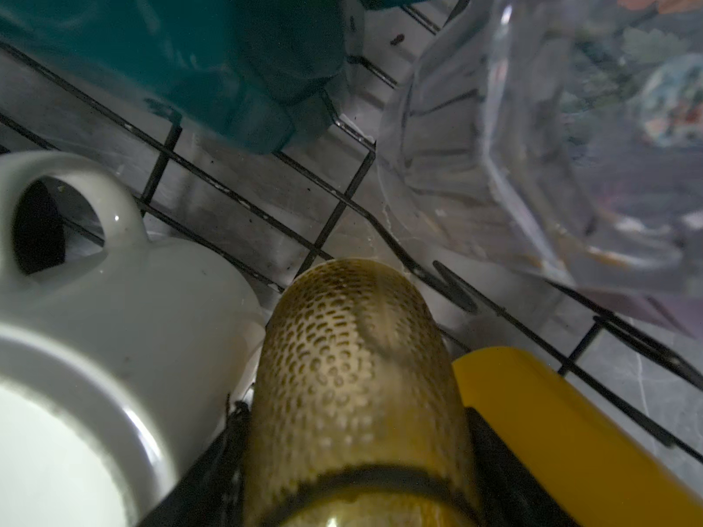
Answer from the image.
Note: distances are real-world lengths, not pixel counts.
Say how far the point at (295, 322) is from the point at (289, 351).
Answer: 8 millimeters
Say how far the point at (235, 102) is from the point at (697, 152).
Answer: 88 millimeters
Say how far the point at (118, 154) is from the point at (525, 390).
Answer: 213 millimeters
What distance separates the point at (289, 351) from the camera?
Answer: 77 millimeters
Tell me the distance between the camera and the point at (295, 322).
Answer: 82 millimeters
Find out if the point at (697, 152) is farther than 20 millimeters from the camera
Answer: Yep
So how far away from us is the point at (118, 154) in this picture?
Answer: 149 millimeters
